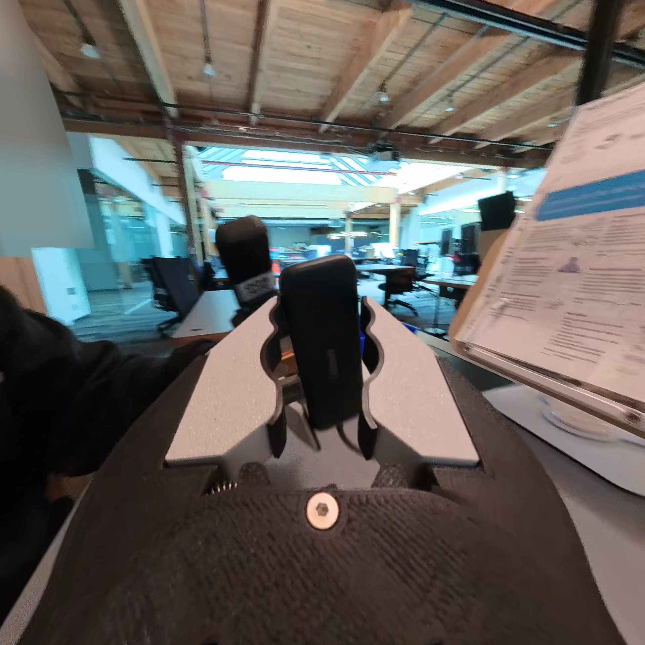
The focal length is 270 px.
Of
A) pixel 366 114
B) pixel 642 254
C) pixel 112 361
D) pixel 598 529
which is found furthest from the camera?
pixel 366 114

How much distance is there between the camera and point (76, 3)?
2.681m

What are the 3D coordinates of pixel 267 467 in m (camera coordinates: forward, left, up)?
(0.340, 0.069, -0.182)

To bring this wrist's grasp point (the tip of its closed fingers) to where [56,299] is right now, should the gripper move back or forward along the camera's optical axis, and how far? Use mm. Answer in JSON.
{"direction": "forward", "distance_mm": 3795}

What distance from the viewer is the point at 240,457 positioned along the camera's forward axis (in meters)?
0.065

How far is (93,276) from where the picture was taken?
4821 millimetres

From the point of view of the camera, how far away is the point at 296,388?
0.627 feet

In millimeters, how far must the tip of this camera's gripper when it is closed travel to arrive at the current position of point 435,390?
87

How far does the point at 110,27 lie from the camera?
2954 millimetres

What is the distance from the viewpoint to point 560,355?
0.323m

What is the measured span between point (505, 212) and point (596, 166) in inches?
62.58

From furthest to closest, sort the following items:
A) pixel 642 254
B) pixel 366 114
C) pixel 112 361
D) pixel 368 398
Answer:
pixel 366 114 → pixel 112 361 → pixel 642 254 → pixel 368 398

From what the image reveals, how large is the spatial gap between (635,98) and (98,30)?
4.881 meters

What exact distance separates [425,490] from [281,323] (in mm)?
87

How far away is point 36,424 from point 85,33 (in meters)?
4.710

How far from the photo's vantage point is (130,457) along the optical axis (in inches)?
2.43

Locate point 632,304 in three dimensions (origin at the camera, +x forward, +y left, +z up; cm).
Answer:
(29.0, -33.1, 1.9)

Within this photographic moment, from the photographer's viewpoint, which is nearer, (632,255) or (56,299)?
(632,255)

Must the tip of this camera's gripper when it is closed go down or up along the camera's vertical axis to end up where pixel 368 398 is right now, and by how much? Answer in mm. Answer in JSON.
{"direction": "down", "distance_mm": 36}

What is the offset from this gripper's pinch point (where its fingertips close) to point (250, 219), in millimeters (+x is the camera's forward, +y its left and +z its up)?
(64, 58, 68)

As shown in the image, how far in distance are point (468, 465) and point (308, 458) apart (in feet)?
1.084

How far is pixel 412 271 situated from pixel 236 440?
4045 mm

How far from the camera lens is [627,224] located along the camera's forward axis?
0.320m

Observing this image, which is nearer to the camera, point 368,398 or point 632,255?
point 368,398

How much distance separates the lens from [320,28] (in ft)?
10.035

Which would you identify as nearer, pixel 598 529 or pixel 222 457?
pixel 222 457

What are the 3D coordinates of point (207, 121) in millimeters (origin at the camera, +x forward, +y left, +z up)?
(4583, 1949, 3411)
